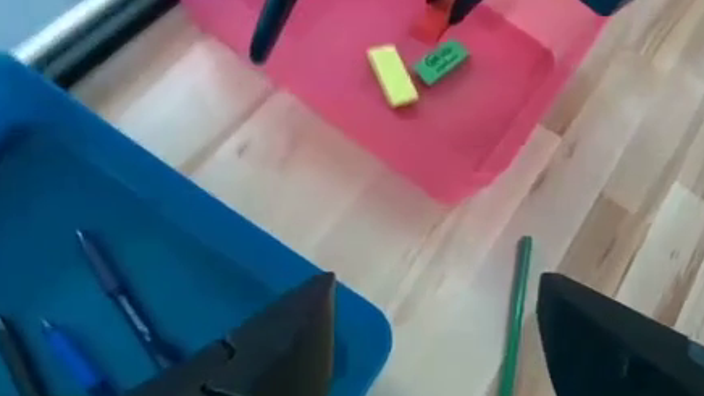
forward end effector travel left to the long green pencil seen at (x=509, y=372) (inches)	6.7
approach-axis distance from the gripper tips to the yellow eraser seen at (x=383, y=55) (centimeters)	29.6
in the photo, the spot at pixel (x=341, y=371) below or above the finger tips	below
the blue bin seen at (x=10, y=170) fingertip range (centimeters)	30.9
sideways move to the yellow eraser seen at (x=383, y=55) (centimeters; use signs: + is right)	-2.3
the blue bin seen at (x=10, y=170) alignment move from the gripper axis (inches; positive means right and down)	(-9.4, 1.1)
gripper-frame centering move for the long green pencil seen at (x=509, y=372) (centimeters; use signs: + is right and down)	(5.6, 14.7)
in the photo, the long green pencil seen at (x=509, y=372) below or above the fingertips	below
